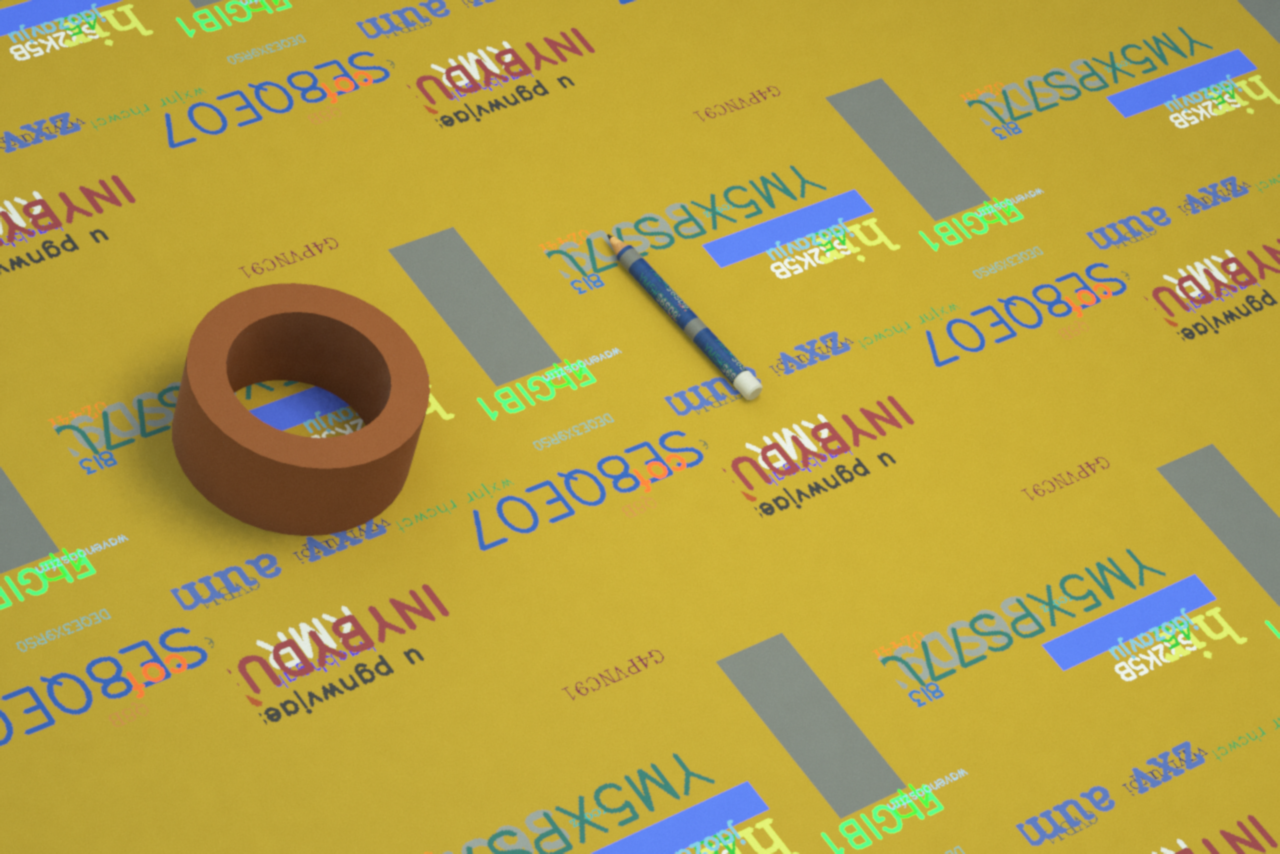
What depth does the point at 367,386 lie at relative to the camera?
1.797 m

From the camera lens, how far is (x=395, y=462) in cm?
175.0

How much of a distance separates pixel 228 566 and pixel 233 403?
0.073 m

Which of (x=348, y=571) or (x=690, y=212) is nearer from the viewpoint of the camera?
(x=348, y=571)

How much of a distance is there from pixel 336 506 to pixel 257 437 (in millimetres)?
50

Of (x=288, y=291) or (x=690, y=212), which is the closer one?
(x=288, y=291)

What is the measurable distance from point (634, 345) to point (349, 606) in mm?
229

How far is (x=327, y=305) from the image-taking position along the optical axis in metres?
1.788

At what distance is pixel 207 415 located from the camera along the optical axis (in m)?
1.727

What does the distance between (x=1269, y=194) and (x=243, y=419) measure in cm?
62.5

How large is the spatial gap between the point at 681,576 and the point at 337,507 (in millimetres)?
166

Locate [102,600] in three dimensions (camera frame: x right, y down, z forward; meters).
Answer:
(-0.237, 0.077, 1.707)

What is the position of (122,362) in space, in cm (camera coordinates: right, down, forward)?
(-24.1, -3.0, 180.1)

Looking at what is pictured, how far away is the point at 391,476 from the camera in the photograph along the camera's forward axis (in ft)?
5.765

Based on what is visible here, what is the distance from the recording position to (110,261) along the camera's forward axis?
1.841 metres

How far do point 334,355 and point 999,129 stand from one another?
434 mm

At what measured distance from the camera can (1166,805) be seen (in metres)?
1.771

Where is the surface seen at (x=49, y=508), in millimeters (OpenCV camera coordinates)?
(-265, 37, 1734)

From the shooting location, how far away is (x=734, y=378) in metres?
1.876

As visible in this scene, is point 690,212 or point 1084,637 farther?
point 690,212

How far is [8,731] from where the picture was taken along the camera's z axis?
1649 millimetres
